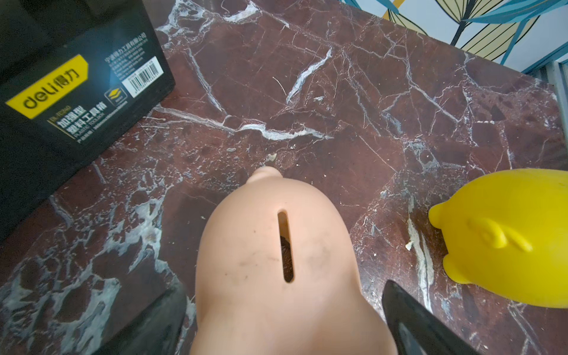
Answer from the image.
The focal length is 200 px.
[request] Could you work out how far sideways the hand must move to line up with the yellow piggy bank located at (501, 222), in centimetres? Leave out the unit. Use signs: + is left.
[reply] -15.7
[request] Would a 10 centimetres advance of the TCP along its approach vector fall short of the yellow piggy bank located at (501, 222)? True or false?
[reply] false
